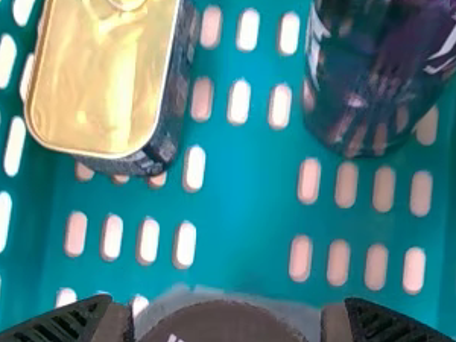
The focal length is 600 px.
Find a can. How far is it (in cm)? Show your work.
Position in the image: (119, 25)
Endpoints: (39, 32), (192, 59)
Span in the image = sqrt((192 - 39)**2 + (59 - 32)**2) = 155 px
Physical span ~ 6.6 cm
Distance from the camera = focal length * physical span / span in the image = 600 * 6.6 / 155 = 25.5 cm
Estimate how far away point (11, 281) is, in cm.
26.3
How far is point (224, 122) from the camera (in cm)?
29.0
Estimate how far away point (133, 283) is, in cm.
28.4
